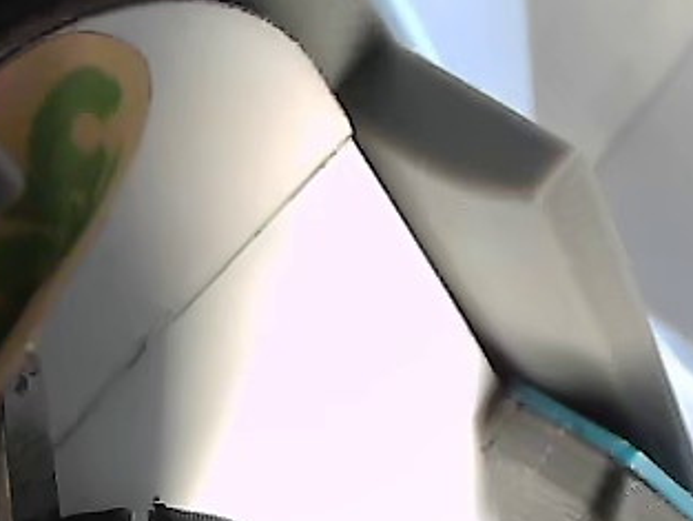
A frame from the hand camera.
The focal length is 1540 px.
- how far away is the spot at pixel (590, 499) from the camera in this shot
- Roughly 139 millimeters.
- Is the spot at pixel (490, 169) out past 200 millimeters from the camera?
- Nope.
- Range to the spot at pixel (107, 444)?
- Roughly 123 millimeters.
- In this picture, how far from the camera is the spot at pixel (156, 313)?
- Roughly 119 millimeters.
- Quick one: depth of the spot at pixel (235, 482)?
- Roughly 138 millimeters.
- When you look at this photo, can you tell me which of the two, the spot at pixel (313, 125) or the spot at pixel (481, 384), is positioned farther away from the camera that took it?
- The spot at pixel (481, 384).
- How far off is the spot at pixel (156, 313) from the spot at pixel (481, 384)?
- Roughly 50 millimeters.
